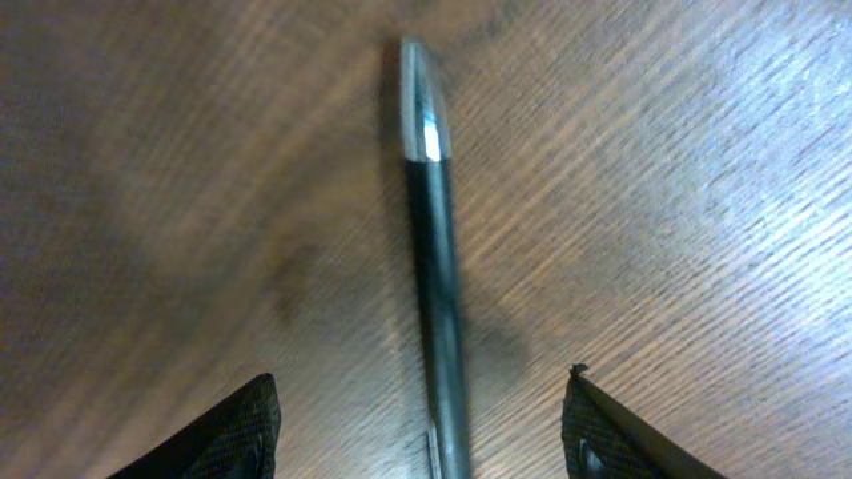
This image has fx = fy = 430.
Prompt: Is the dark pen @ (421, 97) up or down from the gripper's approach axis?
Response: up

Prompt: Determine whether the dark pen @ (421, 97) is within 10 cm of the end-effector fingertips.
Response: yes

